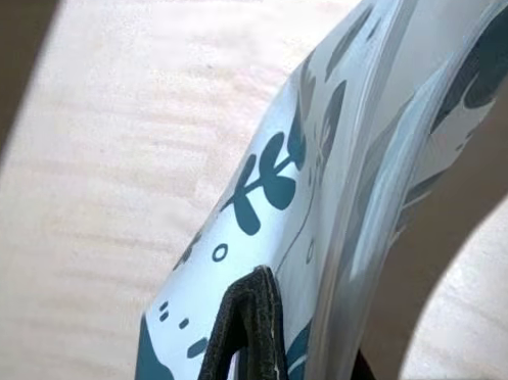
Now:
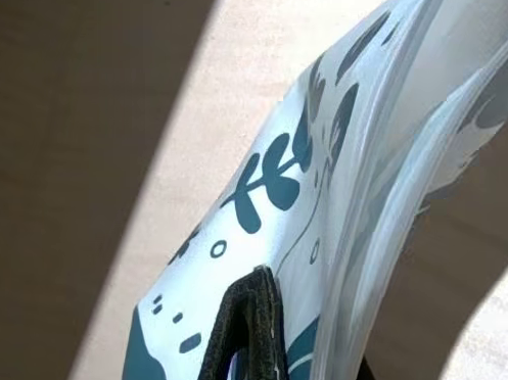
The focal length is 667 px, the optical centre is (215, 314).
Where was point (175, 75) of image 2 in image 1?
out of view
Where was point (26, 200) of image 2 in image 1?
out of view
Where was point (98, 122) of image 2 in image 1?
out of view
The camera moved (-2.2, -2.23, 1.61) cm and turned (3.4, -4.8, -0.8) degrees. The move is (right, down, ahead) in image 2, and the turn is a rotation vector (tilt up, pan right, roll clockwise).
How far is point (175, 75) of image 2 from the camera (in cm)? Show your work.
Match in image 1: out of view, so can't triangulate
Depth ≈ 24.9 cm
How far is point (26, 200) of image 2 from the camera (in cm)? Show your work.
Match in image 1: out of view, so can't triangulate
Depth ≈ 26.1 cm
